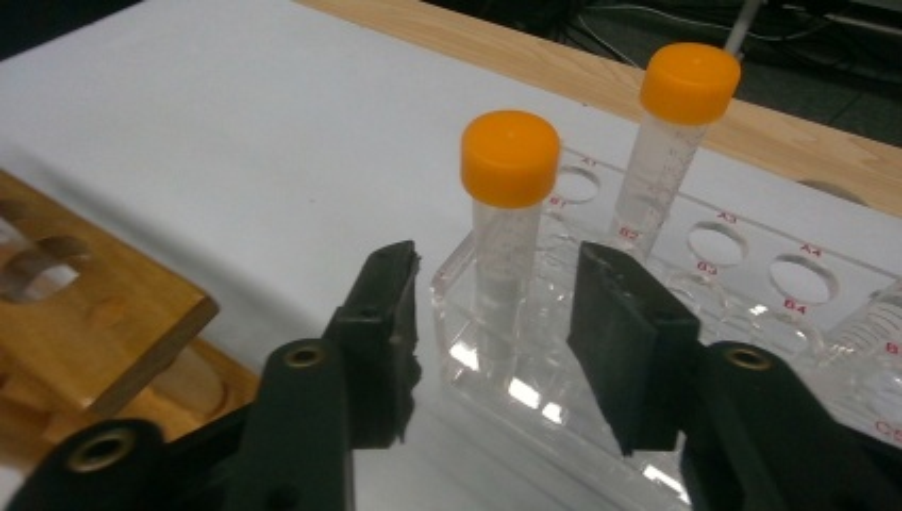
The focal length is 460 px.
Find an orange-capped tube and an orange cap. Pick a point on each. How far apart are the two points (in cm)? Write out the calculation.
Orange-capped tube: at (690, 81), depth ≈ 10.8 cm
Orange cap: at (509, 143), depth ≈ 9.5 cm
Gap in the image plane ≈ 4.8 cm
Depth gap = 10.8 - 9.5 = 1.3 cm
Distance = sqrt(gap in the image plane^2 + depth gap^2) = sqrt(4.8^2 + 1.3^2) = 5.0 cm
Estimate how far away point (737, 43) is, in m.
1.333
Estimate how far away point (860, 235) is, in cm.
23.2
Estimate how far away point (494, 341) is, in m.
0.141
